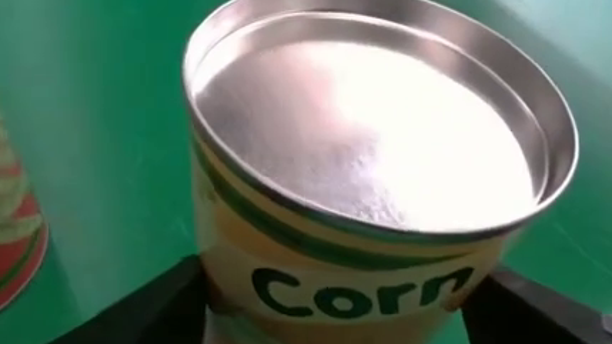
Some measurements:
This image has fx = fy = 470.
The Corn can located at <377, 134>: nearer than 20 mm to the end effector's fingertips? No.
